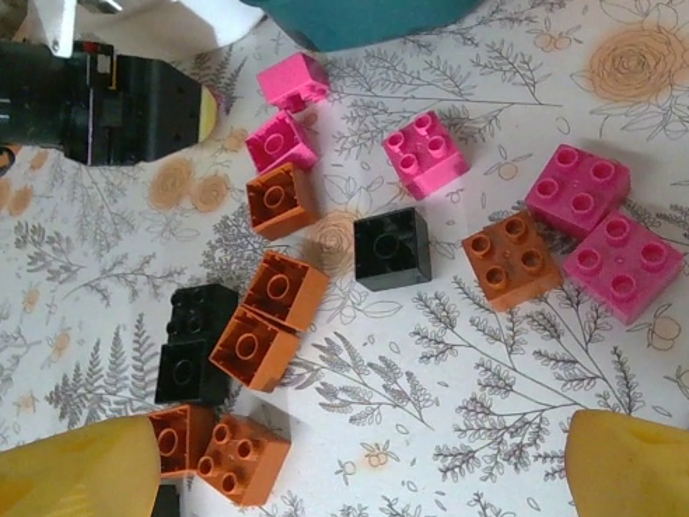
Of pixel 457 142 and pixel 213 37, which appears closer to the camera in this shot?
pixel 457 142

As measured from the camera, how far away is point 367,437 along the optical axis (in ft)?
0.831

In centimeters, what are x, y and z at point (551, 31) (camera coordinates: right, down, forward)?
(10.9, -12.0, 27.9)

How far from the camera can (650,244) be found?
202 mm

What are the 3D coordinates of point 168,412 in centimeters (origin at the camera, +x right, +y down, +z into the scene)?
(-8.9, 7.8, 28.3)

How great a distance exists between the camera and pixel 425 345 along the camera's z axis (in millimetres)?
255

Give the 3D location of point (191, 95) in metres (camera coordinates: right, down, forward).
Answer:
(-0.094, -0.100, 0.332)

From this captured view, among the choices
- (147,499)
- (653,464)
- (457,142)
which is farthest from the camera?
(457,142)

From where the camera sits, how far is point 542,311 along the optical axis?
23.6 centimetres

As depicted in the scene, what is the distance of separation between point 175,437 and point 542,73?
260mm

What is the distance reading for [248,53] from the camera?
390 mm

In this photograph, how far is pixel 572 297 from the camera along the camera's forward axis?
232mm

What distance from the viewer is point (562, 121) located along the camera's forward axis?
0.260 m

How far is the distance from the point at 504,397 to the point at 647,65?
0.168 metres

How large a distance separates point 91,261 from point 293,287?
19.2cm

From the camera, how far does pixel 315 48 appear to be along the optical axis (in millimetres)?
340

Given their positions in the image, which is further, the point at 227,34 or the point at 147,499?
the point at 227,34

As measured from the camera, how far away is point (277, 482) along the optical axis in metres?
0.266

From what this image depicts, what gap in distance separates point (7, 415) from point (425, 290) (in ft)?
0.991

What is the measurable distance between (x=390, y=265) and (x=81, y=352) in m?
0.230

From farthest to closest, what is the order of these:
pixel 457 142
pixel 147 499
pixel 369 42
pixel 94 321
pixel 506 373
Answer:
pixel 94 321
pixel 369 42
pixel 457 142
pixel 506 373
pixel 147 499

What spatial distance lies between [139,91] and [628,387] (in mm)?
287

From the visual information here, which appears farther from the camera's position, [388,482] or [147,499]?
[388,482]
